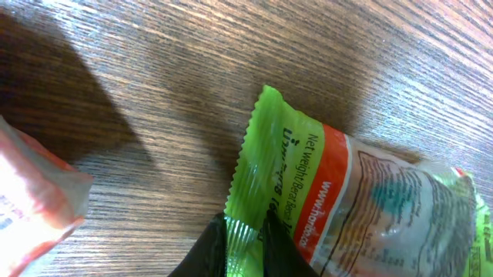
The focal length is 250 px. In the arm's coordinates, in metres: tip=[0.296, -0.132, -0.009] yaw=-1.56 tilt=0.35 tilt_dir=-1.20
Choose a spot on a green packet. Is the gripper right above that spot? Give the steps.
Green packet: at (375, 211)
Where the gripper would land: (245, 227)
Gap right in the picture ≈ 0.049 m
Gap up in the picture ≈ 0.004 m
Picture right, in the arm's axes = (cos(yaw), sin(yaw)) = (cos(-1.56), sin(-1.56)) = (0.011, -1.000)
Picture up, in the arm's axes = (-sin(yaw), cos(yaw)) = (1.000, 0.011)
Move = gap right * picture right + gap up * picture up = 0.049 * (0.011, -1.000) + 0.004 * (1.000, 0.011) = (0.005, -0.049) m
Goal = tip + move = (0.296, -0.132) + (0.005, -0.049) = (0.301, -0.181) m
Length of the move = sqrt(0.005^2 + (-0.049)^2) = 0.049 m
Lined up (within 0.02 m)? 0.049 >= 0.02, so no
